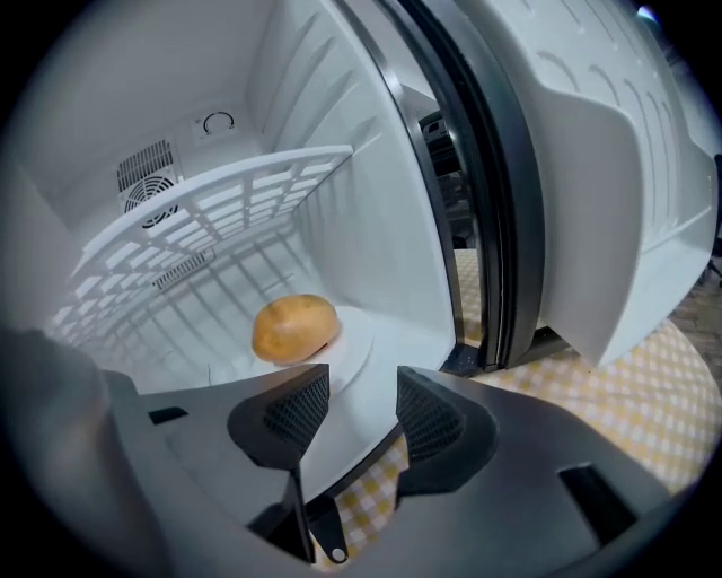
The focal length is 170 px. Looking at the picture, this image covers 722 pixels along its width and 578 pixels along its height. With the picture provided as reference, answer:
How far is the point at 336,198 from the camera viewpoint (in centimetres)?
14.5

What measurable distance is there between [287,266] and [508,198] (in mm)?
265

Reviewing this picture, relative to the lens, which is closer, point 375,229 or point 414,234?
point 414,234

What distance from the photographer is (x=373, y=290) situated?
0.594 ft

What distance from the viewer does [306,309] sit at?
6.55 inches

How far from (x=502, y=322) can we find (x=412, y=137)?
138 mm

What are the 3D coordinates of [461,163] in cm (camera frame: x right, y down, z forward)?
(5.6, -6.9, 7.5)

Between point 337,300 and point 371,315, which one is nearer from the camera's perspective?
point 371,315

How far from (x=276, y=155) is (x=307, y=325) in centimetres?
14.2

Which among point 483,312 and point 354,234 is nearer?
point 483,312

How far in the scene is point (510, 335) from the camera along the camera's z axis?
10.0 cm

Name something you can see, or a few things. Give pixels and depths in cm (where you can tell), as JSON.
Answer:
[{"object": "orange-brown round food", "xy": [295, 327], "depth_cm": 15.7}, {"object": "white plate", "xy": [351, 339], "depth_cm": 18.8}, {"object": "white wire shelf", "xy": [213, 209]}]

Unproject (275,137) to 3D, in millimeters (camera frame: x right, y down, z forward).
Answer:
(-109, -190, 163)

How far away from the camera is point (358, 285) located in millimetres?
198

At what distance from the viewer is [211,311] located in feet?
0.622

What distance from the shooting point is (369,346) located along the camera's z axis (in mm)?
170

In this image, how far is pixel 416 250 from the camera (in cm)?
11.9

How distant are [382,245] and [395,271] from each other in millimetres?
25
